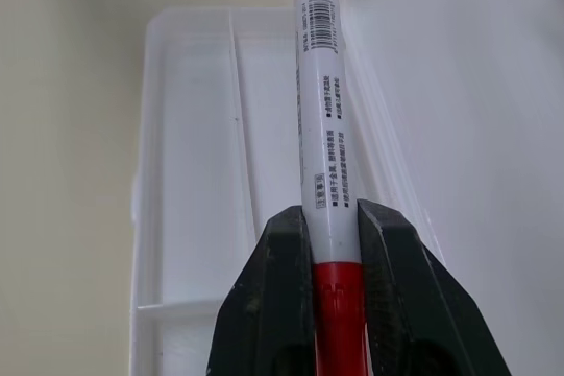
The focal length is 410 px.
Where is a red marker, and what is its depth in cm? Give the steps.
Position in the image: (324, 132)
Edge pixels: (301, 192), (353, 189)
Apparent span = sqrt((353 - 301)^2 + (192 - 189)^2) = 52 px
Real span ≈ 1.2 cm
Distance from the camera = focal length * real span / apparent span = 410 * 1.2 / 52 = 9.5 cm
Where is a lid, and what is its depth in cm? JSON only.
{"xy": [487, 46], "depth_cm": 12.4}
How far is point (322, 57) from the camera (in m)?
0.111
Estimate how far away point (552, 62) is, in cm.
10.4
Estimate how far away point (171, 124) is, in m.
0.173
